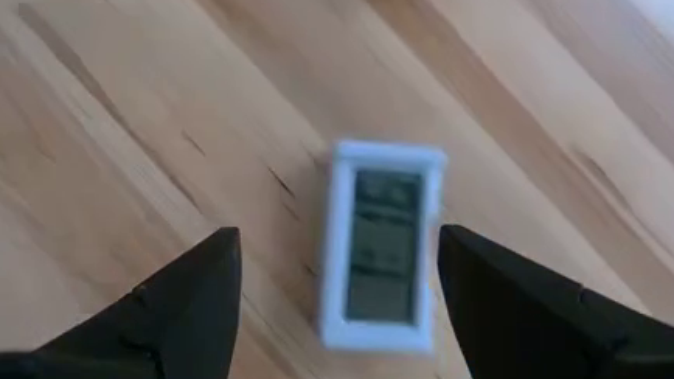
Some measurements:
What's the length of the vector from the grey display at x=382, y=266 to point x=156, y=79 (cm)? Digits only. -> 9.4
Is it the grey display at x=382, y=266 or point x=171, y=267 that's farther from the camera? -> grey display at x=382, y=266
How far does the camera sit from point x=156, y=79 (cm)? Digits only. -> 16.0
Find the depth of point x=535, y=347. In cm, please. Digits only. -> 7.6
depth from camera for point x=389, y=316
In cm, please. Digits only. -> 15.4
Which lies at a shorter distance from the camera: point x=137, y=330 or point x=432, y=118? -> point x=137, y=330
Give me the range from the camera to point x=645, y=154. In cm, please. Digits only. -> 18.7
